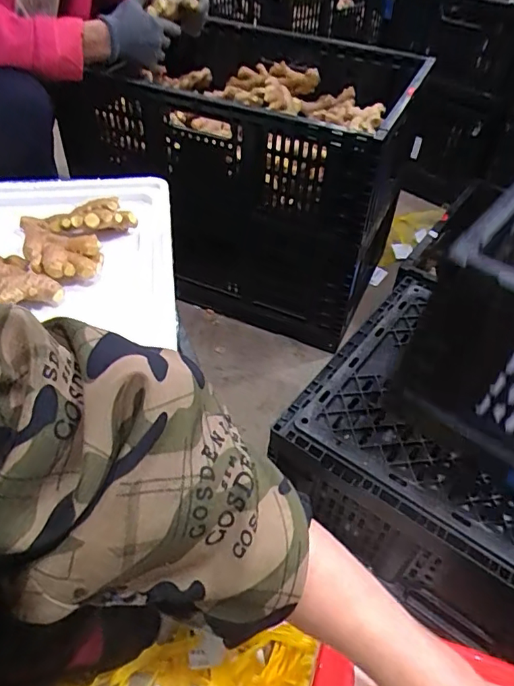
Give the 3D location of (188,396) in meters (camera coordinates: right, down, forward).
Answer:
(-0.035, 0.028, 0.264)

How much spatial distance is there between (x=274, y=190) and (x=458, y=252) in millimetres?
490

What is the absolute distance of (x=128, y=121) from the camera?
2.889 feet

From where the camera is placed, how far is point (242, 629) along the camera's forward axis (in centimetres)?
28.7

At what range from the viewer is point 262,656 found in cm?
65.3

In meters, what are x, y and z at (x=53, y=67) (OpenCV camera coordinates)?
(-0.310, -0.418, 0.776)

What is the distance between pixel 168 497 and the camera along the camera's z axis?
249mm

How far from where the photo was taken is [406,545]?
0.595 m

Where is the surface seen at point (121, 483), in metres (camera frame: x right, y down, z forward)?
(-0.064, 0.066, 0.240)

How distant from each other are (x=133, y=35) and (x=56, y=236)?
0.437 meters

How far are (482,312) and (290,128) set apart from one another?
17.33 inches

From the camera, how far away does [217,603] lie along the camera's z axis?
28.6 centimetres

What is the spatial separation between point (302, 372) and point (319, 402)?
0.325m

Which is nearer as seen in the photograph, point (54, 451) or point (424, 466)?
point (54, 451)

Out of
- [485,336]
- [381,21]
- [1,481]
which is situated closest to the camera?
[1,481]

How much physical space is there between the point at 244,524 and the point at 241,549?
0.042ft

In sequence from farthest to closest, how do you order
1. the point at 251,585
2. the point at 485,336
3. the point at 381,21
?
the point at 381,21 → the point at 485,336 → the point at 251,585

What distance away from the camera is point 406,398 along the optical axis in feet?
1.793

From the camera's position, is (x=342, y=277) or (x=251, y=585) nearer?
(x=251, y=585)

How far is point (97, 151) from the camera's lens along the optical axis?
92.4 centimetres

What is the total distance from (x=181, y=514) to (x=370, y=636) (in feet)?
0.398

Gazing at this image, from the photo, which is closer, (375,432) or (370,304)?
(375,432)

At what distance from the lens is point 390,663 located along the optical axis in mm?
268
